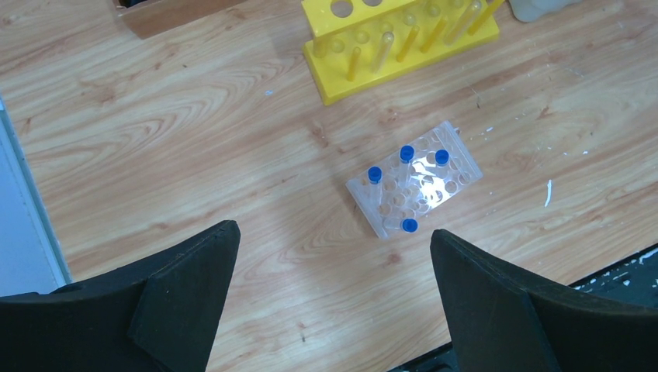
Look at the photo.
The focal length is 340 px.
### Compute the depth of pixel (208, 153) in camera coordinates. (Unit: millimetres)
approximately 392 mm

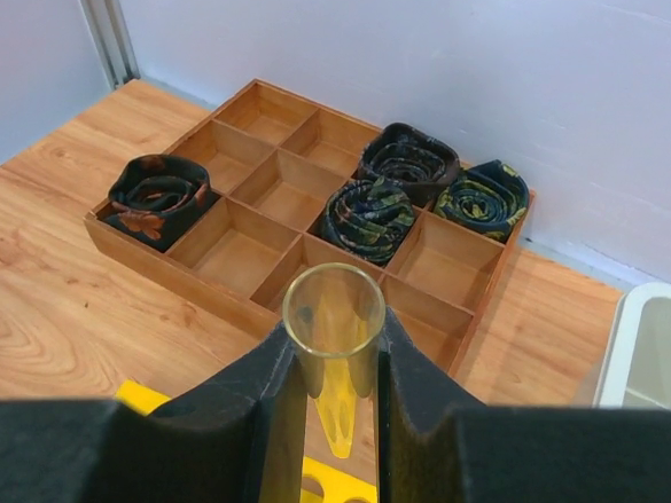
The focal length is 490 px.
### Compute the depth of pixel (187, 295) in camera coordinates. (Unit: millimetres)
approximately 443 mm

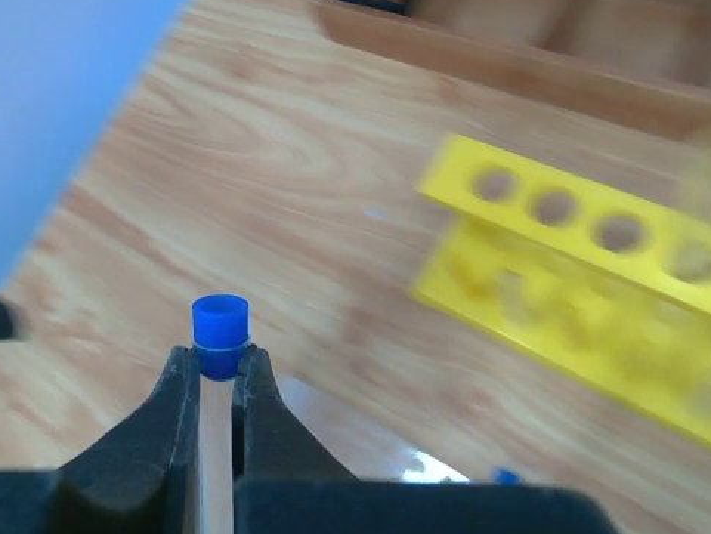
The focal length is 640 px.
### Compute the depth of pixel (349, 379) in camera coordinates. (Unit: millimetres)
approximately 425 mm

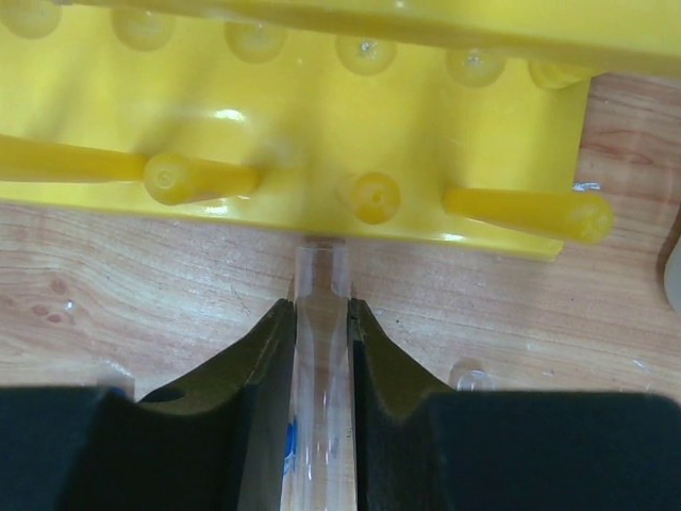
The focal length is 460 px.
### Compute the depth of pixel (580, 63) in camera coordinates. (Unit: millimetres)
approximately 66 mm

